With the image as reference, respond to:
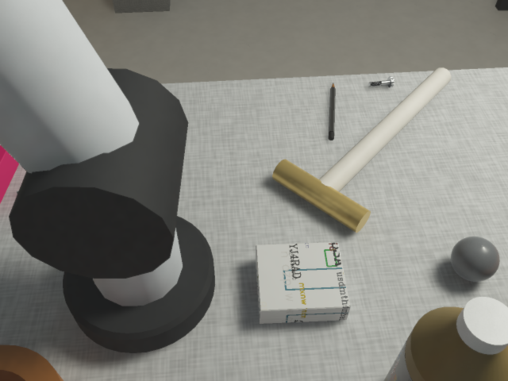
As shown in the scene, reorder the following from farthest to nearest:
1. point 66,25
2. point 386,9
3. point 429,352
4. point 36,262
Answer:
point 386,9 → point 36,262 → point 429,352 → point 66,25

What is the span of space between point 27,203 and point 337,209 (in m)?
0.310

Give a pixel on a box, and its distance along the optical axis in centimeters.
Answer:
[301,282], 45.6 centimeters

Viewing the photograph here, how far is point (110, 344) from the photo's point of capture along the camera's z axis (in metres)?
0.426

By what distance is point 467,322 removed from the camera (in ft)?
0.950

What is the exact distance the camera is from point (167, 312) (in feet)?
1.400

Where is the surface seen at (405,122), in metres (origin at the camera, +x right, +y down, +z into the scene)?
(0.182, -0.082, 0.610)

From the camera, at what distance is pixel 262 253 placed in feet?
1.563

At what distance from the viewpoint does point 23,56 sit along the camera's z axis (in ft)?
0.825

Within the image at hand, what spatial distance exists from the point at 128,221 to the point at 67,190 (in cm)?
4.2

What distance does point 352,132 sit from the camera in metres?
0.622

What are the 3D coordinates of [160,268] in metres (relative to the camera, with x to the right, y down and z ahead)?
(-0.075, 0.063, 0.408)

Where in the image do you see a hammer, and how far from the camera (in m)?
(357, 159), 0.560 m

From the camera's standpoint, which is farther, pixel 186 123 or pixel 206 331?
pixel 206 331

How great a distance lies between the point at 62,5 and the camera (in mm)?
276

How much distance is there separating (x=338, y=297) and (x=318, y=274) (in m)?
0.028

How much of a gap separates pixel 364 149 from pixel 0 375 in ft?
1.353

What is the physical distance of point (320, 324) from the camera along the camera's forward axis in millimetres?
458

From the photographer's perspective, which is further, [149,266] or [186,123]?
[186,123]
